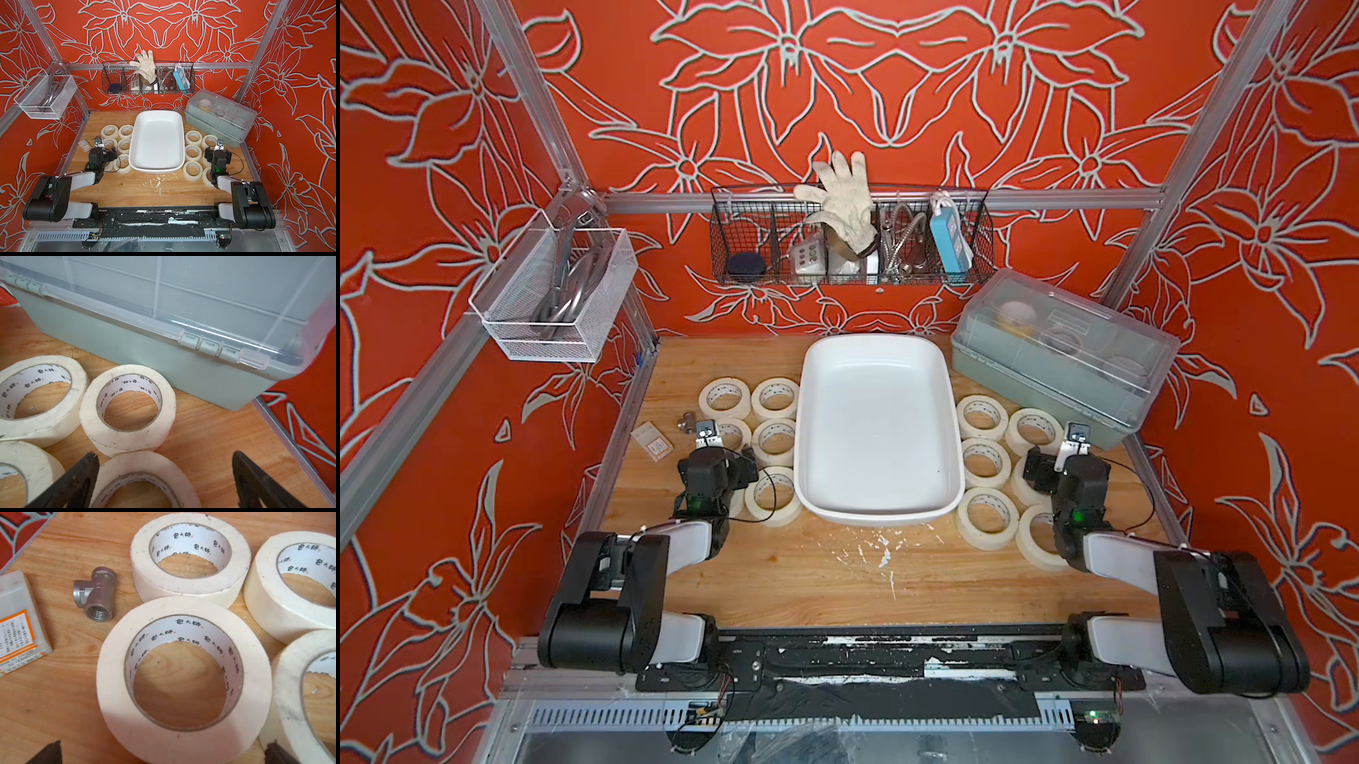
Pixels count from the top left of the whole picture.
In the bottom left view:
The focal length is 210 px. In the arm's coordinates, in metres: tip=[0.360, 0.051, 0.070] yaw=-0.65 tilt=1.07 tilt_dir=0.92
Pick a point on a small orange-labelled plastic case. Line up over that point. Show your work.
Small orange-labelled plastic case: at (10, 625)
Spot straight below the gripper: (159, 757)
Offset right in the picture ≈ -0.129 m
Offset up in the picture ≈ 0.097 m
Picture right, in the arm's axes = (cos(yaw), sin(yaw)) = (cos(-0.65), sin(-0.65)) = (0.796, -0.605)
Picture up, in the arm's axes = (-sin(yaw), cos(yaw)) = (0.605, 0.796)
Move = offset right × picture right + offset up × picture up = -0.129 × (0.796, -0.605) + 0.097 × (0.605, 0.796) = (-0.044, 0.155) m
New position = tip + move = (0.360, 0.051) + (-0.044, 0.155) = (0.316, 0.206) m
Length of the move = √((-0.044)² + 0.155²) = 0.161 m
Lined up before the move (within 0.02 m)? 0.161 ≥ 0.02, so no
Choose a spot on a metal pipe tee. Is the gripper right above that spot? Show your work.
Metal pipe tee: at (95, 592)
Spot straight below the gripper: (159, 757)
Offset right in the picture ≈ -0.058 m
Offset up in the picture ≈ 0.126 m
Picture right, in the arm's axes = (cos(yaw), sin(yaw)) = (cos(-0.65), sin(-0.65)) = (0.796, -0.605)
Picture up, in the arm's axes = (-sin(yaw), cos(yaw)) = (0.605, 0.796)
Move = offset right × picture right + offset up × picture up = -0.058 × (0.796, -0.605) + 0.126 × (0.605, 0.796) = (0.030, 0.135) m
New position = tip + move = (0.360, 0.051) + (0.030, 0.135) = (0.390, 0.186) m
Length of the move = √(0.030² + 0.135²) = 0.138 m
Lined up (within 0.02 m)? 0.138 ≥ 0.02, so no
